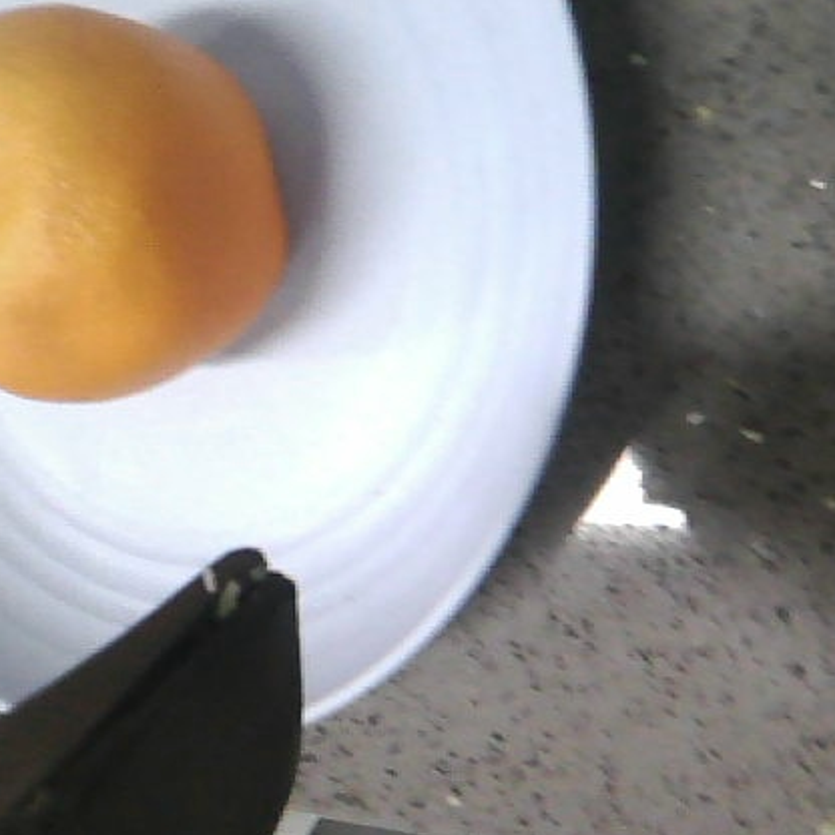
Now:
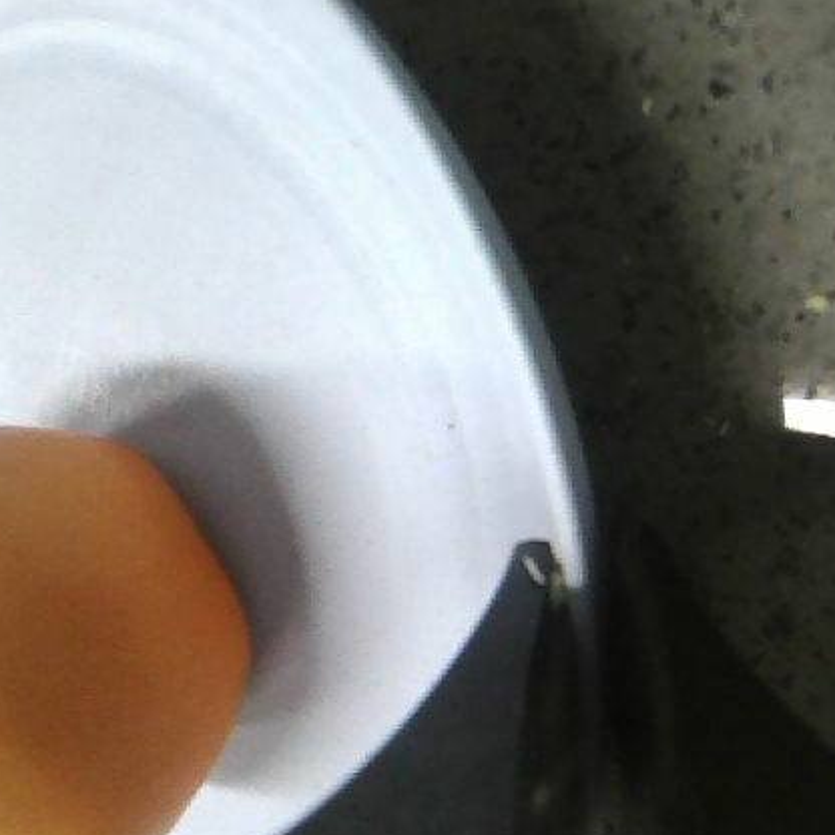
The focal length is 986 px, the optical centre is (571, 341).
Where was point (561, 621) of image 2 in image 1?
on the gripper
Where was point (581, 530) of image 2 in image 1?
moved
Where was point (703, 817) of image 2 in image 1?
on the gripper
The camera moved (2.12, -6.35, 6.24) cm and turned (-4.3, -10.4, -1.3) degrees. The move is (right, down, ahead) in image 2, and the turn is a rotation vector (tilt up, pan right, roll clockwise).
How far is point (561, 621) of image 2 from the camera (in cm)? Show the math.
Match in image 1: it moves with the camera, so can't triangulate
Depth by eye ≈ 9.2 cm
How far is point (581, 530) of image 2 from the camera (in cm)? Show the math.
Match in image 1: it moved, so can't triangulate
Depth by eye ≈ 10.3 cm
